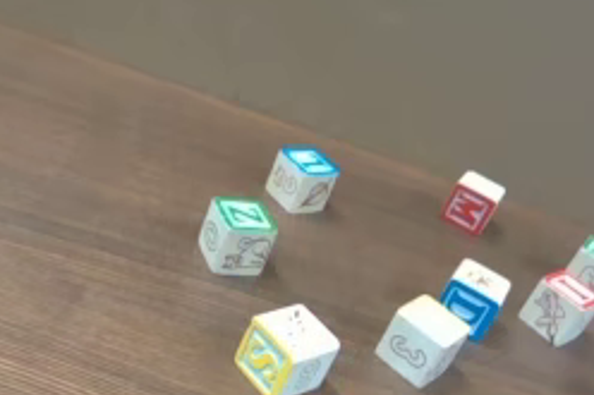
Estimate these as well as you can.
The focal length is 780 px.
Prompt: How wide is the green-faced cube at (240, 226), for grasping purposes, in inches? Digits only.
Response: 1.6

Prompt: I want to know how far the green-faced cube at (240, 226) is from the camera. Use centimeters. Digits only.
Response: 40.3

